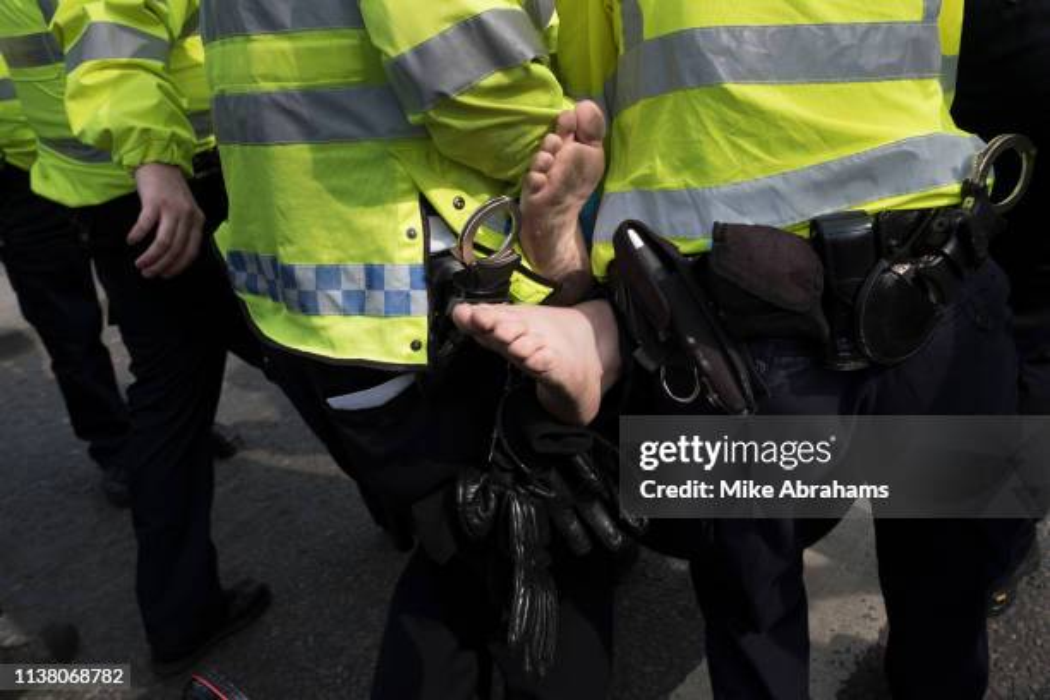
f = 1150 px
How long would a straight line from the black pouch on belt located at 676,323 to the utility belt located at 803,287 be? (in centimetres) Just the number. 12.8
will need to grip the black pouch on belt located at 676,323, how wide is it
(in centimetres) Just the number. 9.0
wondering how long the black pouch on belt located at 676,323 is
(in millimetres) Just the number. 216
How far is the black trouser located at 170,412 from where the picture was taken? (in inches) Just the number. 71.8
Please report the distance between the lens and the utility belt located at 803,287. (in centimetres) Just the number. 112.2
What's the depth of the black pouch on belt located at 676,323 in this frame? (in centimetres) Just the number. 115.0
